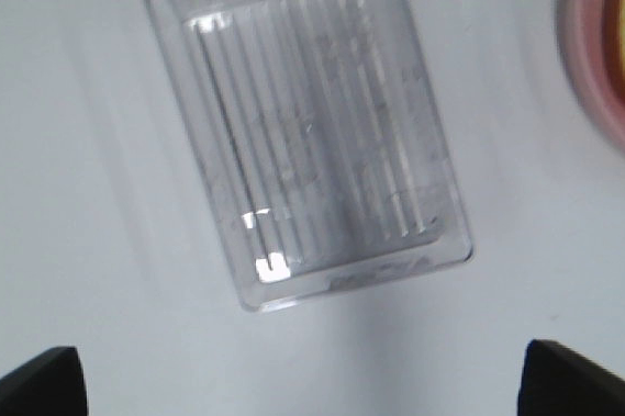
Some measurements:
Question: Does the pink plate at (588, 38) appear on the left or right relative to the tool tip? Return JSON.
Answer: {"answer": "right"}

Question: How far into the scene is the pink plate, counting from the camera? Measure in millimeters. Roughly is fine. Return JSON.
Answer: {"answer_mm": 321}

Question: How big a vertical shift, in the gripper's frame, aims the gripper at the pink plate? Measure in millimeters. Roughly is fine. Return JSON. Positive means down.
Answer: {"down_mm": -69}

